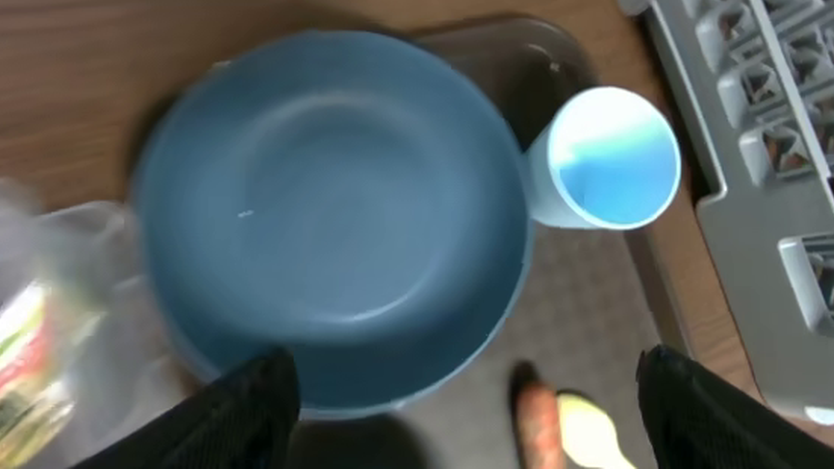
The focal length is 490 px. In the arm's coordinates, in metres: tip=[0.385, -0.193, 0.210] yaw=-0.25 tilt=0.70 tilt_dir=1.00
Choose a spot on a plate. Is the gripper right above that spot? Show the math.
Plate: pixel (335, 212)
Going straight down, the gripper lands at: (374, 321)
Offset right in the picture ≈ -0.026 m
Offset up in the picture ≈ 0.065 m
Picture right, in the arm's axes = (cos(yaw), sin(yaw)) = (cos(-0.25), sin(-0.25)) = (0.969, -0.247)
Picture up, in the arm's axes = (-sin(yaw), cos(yaw)) = (0.247, 0.969)
Move = offset right × picture right + offset up × picture up = -0.026 × (0.969, -0.247) + 0.065 × (0.247, 0.969) = (-0.009, 0.069) m
Goal = tip + move = (0.385, -0.193) + (-0.009, 0.069) = (0.376, -0.124) m
Length of the move = √((-0.009)² + 0.069²) = 0.070 m
Lined up (within 0.02 m)? 0.070 ≥ 0.02, so no
